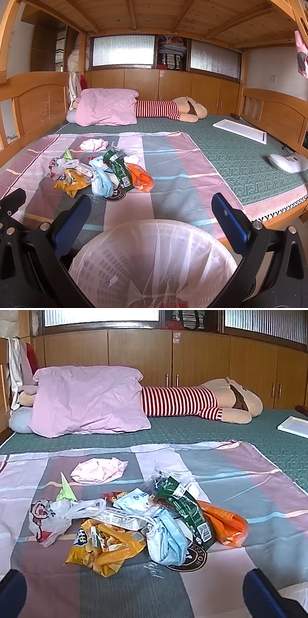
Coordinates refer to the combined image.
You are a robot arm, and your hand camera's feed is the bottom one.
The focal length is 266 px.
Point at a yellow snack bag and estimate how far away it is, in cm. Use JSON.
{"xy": [101, 550], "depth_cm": 39.7}
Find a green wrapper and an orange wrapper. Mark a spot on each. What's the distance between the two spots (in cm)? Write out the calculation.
Green wrapper: pixel (188, 514), depth ≈ 43.6 cm
Orange wrapper: pixel (226, 522), depth ≈ 43.3 cm
Offset across the image ≈ 7.1 cm
Depth offset = 43.6 - 43.3 = 0.3 cm
Total distance = sqrt(offset across the image^2 + depth offset^2) = sqrt(7.1^2 + 0.3^2) = 7.1 cm
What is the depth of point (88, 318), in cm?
134.3
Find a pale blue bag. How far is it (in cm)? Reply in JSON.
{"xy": [166, 540], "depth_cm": 40.3}
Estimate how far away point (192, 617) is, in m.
0.328
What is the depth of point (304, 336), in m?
1.378
